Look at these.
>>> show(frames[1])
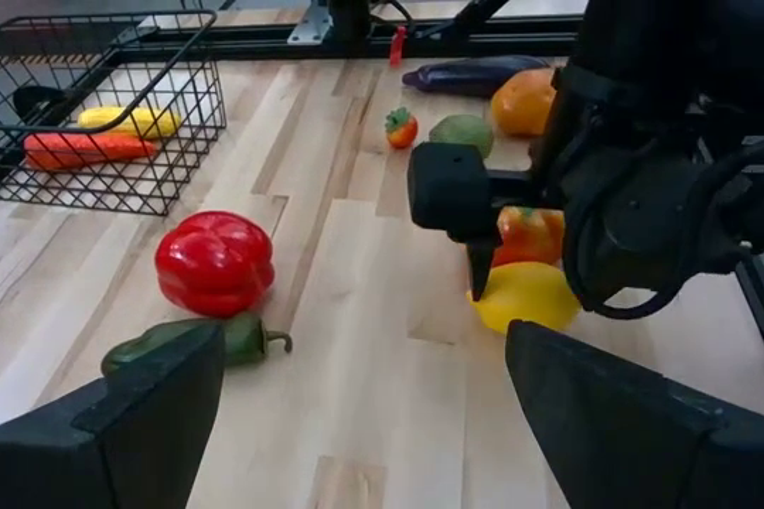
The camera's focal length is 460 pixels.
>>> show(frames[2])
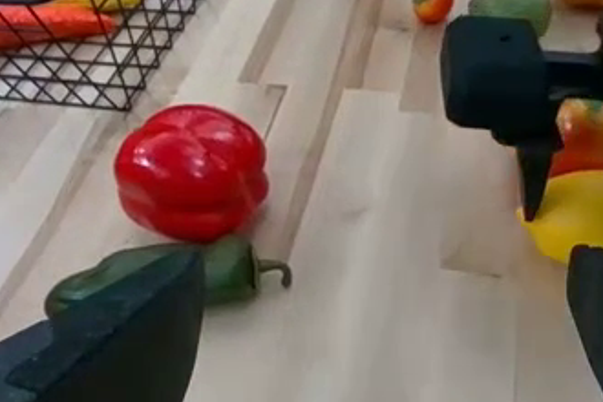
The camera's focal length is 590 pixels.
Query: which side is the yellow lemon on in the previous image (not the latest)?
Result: right
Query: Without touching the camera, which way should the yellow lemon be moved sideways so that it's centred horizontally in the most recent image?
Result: left
